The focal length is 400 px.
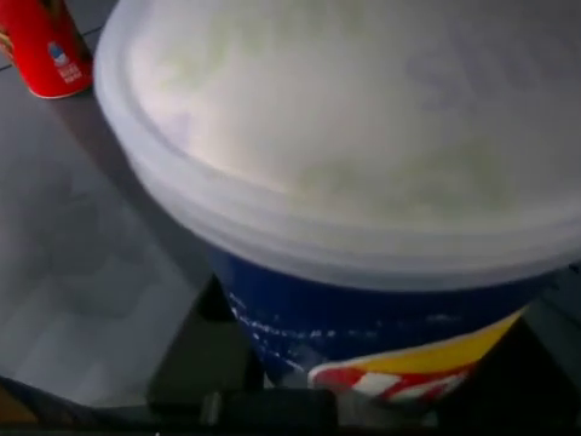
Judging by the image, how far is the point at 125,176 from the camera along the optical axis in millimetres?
310

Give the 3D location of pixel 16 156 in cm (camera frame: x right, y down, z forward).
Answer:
(-22.3, -5.0, 33.2)

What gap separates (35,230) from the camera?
28.5 cm

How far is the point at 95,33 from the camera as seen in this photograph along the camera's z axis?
44.4cm

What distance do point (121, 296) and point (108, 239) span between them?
0.05 meters

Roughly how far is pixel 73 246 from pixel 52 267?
0.70 inches

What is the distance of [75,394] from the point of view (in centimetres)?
21.7

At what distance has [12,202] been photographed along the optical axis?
11.89 inches

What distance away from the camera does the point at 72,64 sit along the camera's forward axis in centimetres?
36.5

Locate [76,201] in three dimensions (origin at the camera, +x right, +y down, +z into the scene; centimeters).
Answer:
(-15.7, -1.2, 29.8)

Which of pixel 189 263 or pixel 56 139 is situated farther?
pixel 56 139

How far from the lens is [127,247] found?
270 millimetres

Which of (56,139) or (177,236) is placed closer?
(177,236)

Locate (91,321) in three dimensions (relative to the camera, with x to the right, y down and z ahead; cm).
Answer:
(-11.9, 6.2, 24.1)

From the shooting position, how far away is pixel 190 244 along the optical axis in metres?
0.27

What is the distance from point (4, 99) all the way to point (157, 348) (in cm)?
30.6

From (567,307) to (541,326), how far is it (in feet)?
0.06

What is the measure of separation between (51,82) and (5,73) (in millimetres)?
85

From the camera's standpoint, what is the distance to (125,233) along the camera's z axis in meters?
0.28

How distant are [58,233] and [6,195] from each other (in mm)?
64
